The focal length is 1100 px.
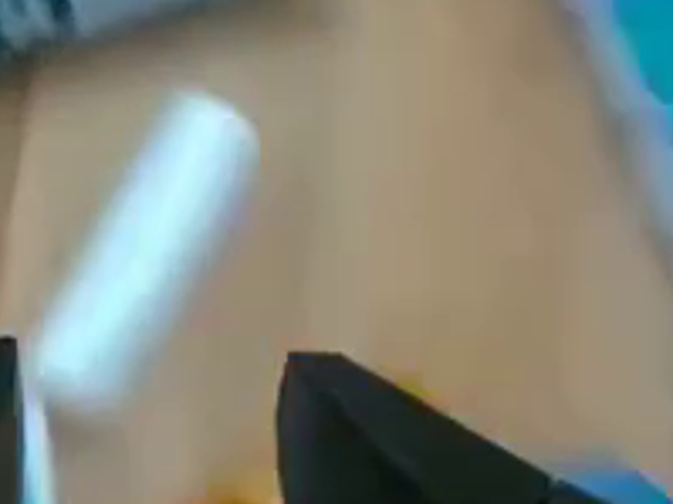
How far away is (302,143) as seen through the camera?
30.4 centimetres

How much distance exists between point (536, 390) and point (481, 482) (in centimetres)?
22.7

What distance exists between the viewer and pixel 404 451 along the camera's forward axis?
0.08 metres

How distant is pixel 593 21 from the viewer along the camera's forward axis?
326mm

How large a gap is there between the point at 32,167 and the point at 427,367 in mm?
114

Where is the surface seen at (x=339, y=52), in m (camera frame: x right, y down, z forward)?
(0.000, -0.056, 0.317)

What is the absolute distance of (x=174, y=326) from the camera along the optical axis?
0.908ft

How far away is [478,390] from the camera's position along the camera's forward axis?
0.978 feet

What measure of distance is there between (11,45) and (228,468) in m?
0.12

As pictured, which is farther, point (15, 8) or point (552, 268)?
point (552, 268)

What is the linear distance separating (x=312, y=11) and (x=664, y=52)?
9.2 cm

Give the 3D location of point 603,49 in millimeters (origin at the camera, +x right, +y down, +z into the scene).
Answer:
(70, -56, 324)

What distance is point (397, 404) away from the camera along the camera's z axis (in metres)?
0.09

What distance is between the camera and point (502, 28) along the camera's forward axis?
0.34 metres

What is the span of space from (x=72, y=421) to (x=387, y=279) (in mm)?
91

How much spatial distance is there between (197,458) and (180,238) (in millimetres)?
54

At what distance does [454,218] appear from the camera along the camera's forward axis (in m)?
0.31

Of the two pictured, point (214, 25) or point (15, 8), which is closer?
point (15, 8)

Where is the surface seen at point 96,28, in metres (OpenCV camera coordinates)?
(-0.059, -0.056, 0.267)

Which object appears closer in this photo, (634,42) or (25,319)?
(25,319)

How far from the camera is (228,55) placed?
30.5 cm
